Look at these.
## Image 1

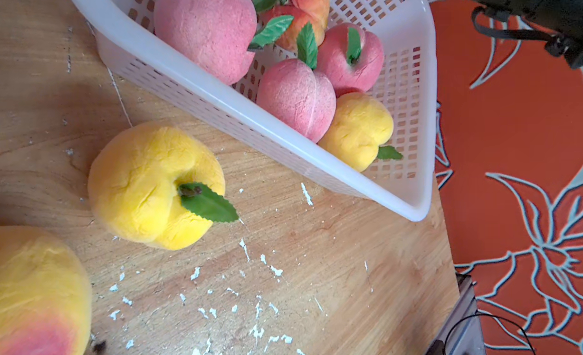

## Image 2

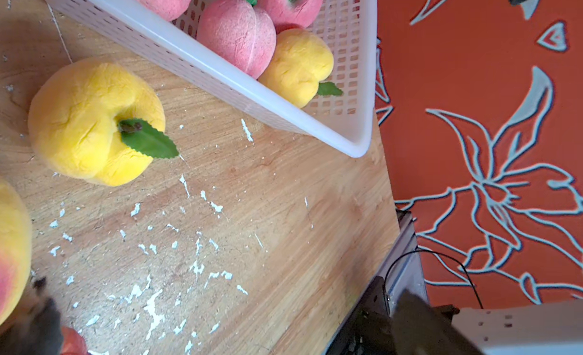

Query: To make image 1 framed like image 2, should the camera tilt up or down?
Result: down
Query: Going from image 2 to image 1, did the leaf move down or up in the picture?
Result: down
